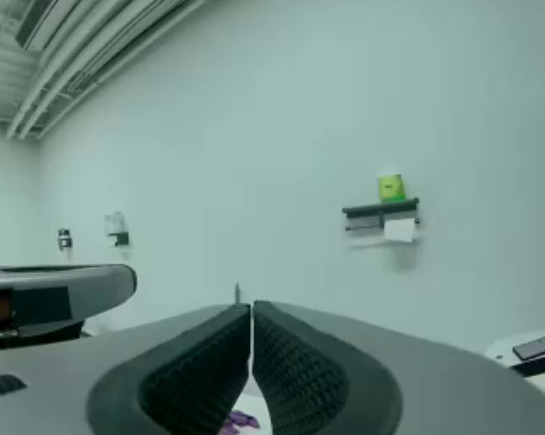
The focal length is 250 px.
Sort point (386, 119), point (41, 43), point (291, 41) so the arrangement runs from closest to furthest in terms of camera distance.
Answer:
point (386, 119)
point (291, 41)
point (41, 43)

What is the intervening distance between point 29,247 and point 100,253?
1.787 metres

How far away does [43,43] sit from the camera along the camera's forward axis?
132.5 centimetres

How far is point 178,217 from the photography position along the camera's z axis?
1.533 meters

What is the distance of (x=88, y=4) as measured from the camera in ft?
3.584

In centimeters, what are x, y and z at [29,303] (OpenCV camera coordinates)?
(-12.9, 5.3, 10.5)

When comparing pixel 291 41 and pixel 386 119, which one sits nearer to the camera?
pixel 386 119

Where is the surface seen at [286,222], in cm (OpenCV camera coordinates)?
(6.8, 2.5, 122.0)

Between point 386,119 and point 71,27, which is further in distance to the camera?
point 71,27

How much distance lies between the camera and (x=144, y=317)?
1769mm

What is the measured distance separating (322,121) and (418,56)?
516mm

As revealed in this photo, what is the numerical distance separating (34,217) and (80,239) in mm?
1401

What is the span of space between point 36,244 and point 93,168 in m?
1.877

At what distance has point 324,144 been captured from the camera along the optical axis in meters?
1.110

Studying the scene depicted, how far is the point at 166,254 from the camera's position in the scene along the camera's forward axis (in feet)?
5.266

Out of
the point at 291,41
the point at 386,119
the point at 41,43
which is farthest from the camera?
the point at 41,43

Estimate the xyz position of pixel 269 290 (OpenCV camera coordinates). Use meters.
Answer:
(-0.011, 0.367, 1.287)

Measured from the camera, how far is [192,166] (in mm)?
1459

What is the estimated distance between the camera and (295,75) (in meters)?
1.133

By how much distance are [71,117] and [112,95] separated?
0.947 metres

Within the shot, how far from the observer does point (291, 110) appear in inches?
45.63

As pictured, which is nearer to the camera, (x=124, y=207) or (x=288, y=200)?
(x=288, y=200)

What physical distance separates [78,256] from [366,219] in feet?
8.803
